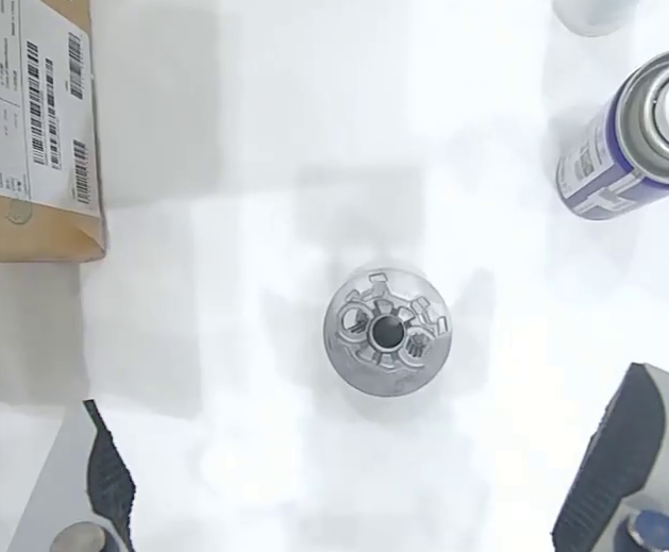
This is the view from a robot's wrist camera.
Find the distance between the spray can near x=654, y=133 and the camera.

6.5 inches

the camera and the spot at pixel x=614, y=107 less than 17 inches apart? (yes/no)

Yes

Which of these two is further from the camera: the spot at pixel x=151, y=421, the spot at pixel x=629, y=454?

The spot at pixel x=151, y=421

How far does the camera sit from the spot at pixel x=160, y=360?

12.4 inches

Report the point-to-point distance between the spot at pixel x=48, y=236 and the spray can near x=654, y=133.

10.4 inches

